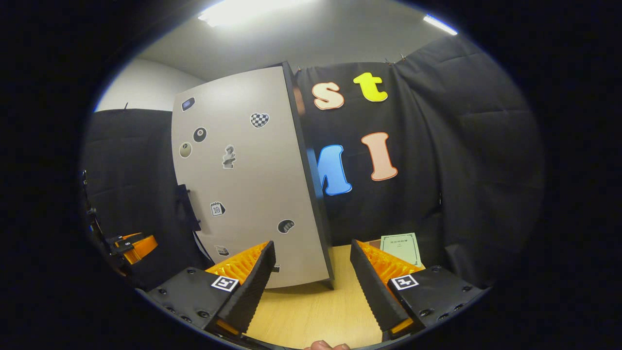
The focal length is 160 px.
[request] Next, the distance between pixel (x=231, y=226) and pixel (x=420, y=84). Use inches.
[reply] Best guess: 48.7 in.
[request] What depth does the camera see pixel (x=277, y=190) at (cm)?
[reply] Roughly 37.4 cm from the viewpoint.
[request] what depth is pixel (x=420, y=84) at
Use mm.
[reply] About 617 mm.
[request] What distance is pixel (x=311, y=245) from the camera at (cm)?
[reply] Roughly 40.8 cm from the viewpoint.
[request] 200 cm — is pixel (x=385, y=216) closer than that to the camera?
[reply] Yes.
